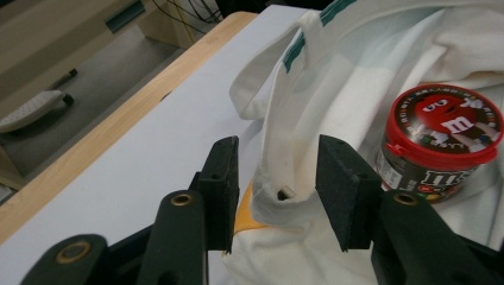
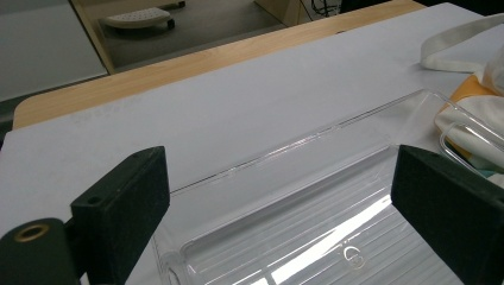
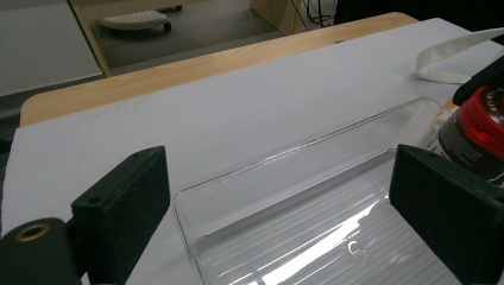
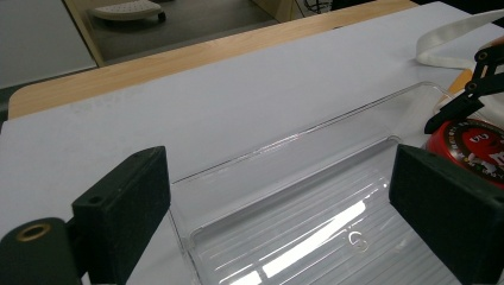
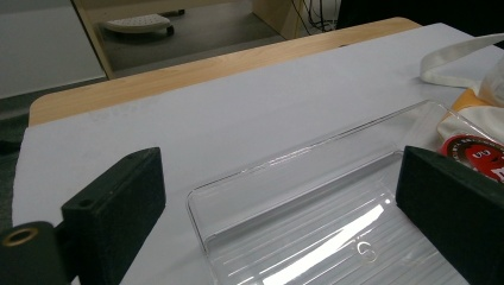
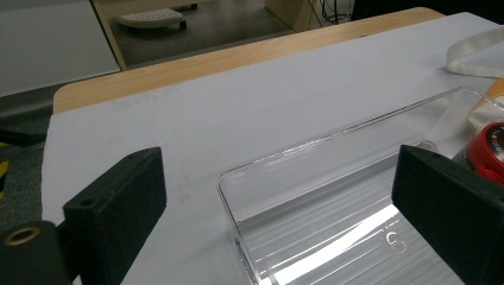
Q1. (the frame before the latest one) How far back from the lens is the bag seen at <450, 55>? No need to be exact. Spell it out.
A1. three hundred sixty-five millimetres

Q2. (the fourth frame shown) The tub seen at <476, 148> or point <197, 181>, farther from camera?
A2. point <197, 181>

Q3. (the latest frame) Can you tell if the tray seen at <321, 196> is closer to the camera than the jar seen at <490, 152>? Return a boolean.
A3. false

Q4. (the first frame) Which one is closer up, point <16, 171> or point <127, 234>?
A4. point <127, 234>

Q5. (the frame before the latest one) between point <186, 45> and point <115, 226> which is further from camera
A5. point <186, 45>

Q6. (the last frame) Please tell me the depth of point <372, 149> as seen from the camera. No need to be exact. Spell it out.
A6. two hundred eighty-eight millimetres

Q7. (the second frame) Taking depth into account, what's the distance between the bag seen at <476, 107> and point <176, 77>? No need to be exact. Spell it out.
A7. three hundred seventy-four millimetres

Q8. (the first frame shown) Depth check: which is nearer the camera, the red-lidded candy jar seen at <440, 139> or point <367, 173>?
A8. point <367, 173>

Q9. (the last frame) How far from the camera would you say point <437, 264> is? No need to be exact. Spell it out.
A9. two hundred seven millimetres

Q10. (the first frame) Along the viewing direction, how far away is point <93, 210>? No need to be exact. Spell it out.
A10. two hundred eighty-eight millimetres

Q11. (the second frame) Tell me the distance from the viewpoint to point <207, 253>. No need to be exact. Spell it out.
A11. two hundred fourteen millimetres

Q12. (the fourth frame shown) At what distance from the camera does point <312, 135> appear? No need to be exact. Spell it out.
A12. two hundred ninety-six millimetres

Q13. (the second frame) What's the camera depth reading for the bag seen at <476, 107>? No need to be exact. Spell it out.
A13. two hundred forty-eight millimetres

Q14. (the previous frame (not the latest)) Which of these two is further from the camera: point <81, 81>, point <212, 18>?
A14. point <212, 18>

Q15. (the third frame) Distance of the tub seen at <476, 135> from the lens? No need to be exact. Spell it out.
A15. one hundred sixty-five millimetres

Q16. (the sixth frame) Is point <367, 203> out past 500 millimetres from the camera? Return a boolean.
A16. false

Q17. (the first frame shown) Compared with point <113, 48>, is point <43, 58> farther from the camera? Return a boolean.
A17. false

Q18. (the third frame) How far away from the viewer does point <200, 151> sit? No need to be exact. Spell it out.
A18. two hundred ninety-six millimetres

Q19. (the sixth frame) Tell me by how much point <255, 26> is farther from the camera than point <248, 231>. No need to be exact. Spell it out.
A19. one thousand five hundred eighty-one millimetres

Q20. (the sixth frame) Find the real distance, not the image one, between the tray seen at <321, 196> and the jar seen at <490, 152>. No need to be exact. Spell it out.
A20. one hundred thirty-one millimetres

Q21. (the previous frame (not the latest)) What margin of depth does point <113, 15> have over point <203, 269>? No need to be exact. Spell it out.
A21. nine hundred eighty-three millimetres

